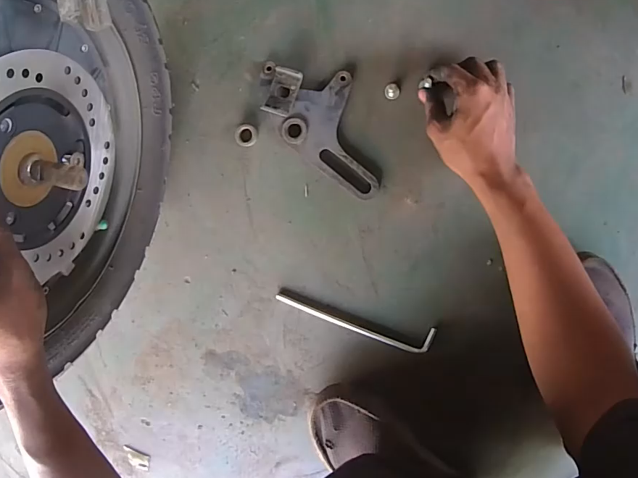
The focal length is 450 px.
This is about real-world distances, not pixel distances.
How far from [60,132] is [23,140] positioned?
0.116ft

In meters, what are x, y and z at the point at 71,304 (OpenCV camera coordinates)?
(-0.236, 0.062, 0.378)

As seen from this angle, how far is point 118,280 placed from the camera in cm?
43.1

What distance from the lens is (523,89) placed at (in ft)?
1.37

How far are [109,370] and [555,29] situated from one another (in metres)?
0.70

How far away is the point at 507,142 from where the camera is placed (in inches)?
14.70

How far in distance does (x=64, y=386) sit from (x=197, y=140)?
0.42 m

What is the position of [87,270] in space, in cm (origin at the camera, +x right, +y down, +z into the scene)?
(-22.5, 3.0, 39.4)

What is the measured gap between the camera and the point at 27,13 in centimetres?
26.9

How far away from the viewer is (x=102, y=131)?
0.33 m

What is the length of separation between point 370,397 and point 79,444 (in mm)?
324

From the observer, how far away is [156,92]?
42.3 centimetres

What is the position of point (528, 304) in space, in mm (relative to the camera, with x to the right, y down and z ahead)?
(173, 53, 340)

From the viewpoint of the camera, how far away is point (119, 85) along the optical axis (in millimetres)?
385

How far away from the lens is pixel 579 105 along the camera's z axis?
1.339ft

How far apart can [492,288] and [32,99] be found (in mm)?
464

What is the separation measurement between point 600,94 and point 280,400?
51.4 cm

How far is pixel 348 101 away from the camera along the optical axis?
1.488 feet
